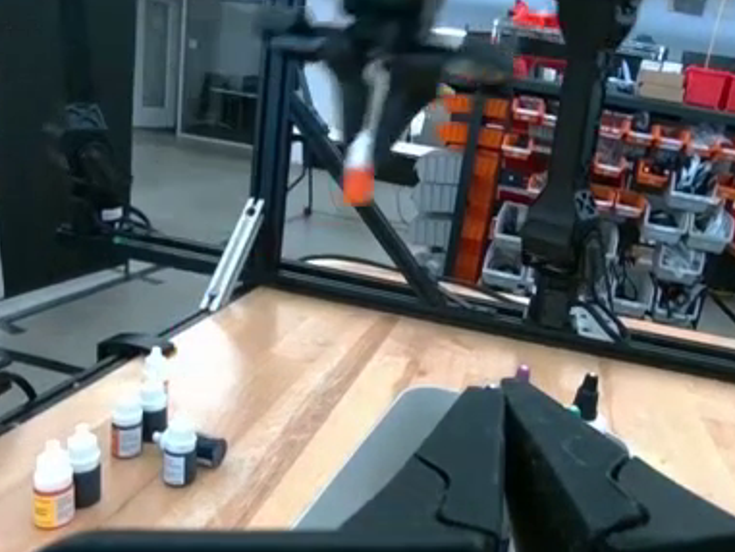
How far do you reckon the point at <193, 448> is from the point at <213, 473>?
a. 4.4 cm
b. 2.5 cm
b
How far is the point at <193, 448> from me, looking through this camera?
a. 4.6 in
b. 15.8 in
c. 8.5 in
b
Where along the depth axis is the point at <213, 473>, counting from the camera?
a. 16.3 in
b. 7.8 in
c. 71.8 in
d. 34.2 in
a
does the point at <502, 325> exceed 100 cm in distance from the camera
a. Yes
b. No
b
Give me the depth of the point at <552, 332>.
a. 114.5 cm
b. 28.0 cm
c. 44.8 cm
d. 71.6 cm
d
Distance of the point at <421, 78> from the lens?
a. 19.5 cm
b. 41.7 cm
b
